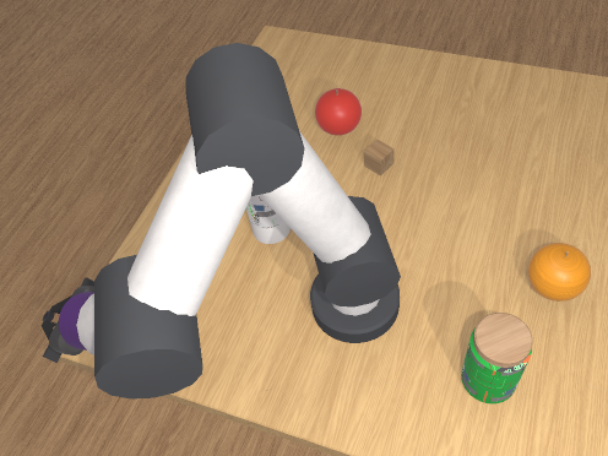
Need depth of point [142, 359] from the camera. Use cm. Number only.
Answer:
53.0
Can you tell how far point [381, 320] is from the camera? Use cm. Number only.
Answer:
81.7
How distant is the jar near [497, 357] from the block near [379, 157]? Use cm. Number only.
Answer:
42.3
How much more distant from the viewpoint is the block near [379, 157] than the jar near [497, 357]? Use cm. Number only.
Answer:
32.0
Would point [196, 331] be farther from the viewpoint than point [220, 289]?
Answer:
No.
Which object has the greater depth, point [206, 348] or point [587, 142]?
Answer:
point [587, 142]
